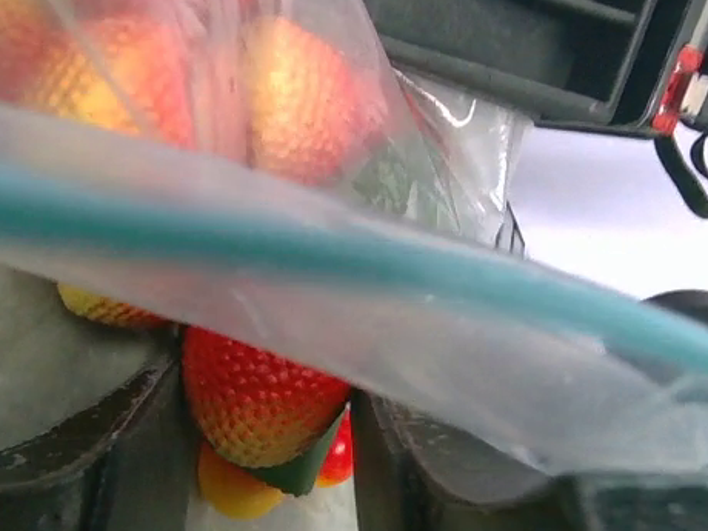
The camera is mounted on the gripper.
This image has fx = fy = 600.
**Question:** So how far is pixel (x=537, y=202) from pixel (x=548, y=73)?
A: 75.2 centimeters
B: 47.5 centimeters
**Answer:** B

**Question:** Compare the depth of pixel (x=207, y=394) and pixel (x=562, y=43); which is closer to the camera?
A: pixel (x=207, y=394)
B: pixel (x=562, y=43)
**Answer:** A

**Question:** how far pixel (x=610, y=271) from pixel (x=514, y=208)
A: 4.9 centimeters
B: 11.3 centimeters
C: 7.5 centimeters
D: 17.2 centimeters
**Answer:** B

